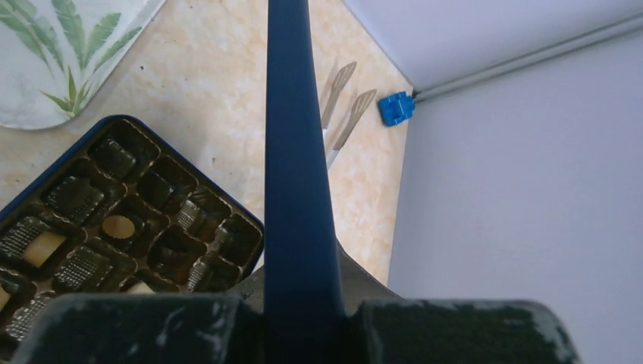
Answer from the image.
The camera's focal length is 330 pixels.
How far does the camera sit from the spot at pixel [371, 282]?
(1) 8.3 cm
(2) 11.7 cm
1
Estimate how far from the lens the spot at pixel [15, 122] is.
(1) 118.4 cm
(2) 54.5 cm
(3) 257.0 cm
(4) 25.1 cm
4
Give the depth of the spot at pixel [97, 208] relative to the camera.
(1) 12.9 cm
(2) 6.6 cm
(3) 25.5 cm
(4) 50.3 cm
3
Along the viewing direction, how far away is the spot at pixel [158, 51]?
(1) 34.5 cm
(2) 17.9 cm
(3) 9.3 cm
1
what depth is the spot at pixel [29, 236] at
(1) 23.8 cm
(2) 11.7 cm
1
